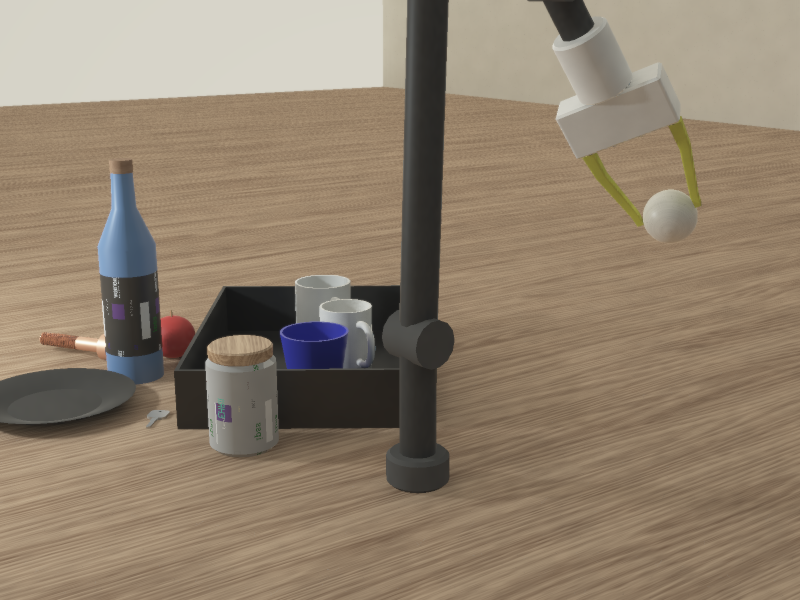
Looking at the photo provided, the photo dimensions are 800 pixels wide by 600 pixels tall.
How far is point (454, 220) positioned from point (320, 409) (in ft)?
4.330

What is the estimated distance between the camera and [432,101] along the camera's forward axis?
1027 mm

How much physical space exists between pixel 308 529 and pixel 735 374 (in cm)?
71.7

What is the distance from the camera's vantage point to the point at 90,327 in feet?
5.579

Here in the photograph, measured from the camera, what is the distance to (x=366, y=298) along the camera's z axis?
5.439 ft

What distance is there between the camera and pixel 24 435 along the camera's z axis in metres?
1.272

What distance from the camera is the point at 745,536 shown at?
3.367 ft

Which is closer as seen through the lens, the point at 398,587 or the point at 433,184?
the point at 398,587

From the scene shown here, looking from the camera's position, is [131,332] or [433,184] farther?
[131,332]

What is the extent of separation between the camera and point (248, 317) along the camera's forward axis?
166.4 cm

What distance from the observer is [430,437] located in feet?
3.670

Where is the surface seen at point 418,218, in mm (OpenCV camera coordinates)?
(18, -81, 1054)

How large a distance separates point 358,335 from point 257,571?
522 mm

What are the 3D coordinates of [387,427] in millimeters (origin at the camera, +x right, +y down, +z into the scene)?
(-15, 155, 1292)

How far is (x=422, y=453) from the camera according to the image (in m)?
1.119

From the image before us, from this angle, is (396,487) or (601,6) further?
(601,6)

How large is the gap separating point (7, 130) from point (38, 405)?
3389mm
